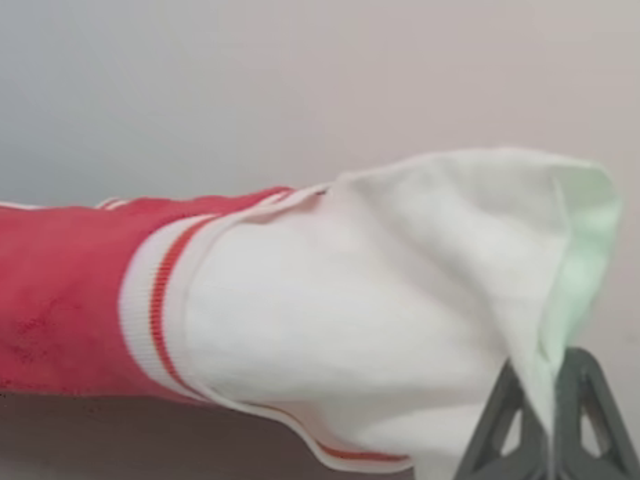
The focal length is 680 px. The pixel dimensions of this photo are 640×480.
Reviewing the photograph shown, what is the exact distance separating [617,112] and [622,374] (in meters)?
0.216

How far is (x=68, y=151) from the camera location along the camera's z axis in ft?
2.256

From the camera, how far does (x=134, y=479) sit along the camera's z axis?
0.308 meters

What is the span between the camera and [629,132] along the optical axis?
1.373 feet

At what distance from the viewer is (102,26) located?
631 millimetres

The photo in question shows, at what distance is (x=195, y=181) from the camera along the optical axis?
647 millimetres

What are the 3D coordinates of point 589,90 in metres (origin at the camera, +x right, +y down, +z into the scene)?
(0.173, -0.100, 0.423)

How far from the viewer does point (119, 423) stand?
0.336m

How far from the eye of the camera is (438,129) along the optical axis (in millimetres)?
503

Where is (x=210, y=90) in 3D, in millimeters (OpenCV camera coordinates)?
(-83, -121, 608)

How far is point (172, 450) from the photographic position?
1.057ft

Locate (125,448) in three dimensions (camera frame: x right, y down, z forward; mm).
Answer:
(-78, 88, 322)

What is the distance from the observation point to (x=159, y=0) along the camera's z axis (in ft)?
1.944
